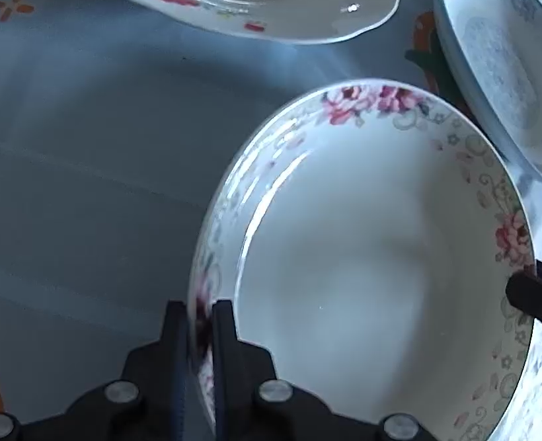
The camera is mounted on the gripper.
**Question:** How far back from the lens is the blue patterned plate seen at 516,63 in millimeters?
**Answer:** 248 mm

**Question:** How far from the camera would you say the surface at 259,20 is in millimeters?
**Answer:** 152 mm

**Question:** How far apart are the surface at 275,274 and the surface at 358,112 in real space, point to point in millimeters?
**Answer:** 74 mm

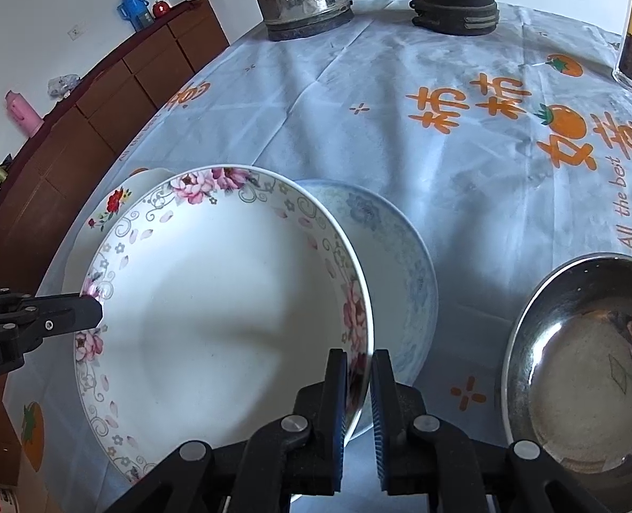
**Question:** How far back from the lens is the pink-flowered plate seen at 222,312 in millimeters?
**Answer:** 170 mm

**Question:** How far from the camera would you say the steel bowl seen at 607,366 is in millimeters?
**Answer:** 116 mm

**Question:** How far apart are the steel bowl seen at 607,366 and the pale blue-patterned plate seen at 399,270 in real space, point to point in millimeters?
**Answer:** 138 mm

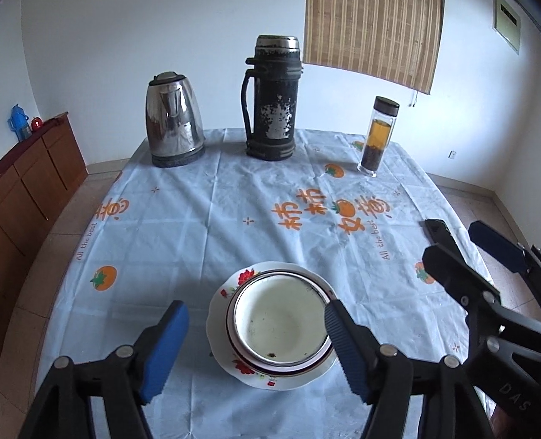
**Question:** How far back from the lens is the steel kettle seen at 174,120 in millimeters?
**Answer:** 525 mm

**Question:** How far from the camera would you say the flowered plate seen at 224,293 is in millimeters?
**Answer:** 300 mm

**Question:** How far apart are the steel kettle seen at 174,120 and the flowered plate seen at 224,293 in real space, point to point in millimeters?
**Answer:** 457 mm

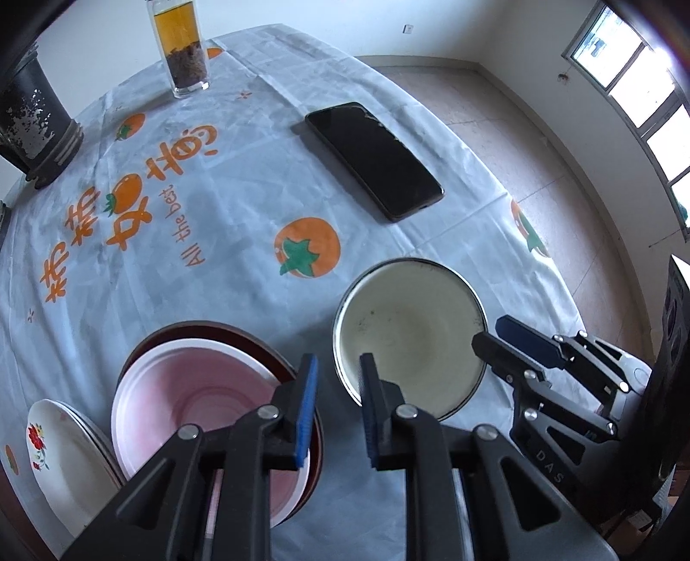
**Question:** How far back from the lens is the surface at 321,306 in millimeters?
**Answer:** 201 mm

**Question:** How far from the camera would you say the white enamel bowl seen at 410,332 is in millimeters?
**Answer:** 190 mm

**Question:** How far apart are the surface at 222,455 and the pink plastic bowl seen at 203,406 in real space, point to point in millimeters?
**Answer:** 117 mm

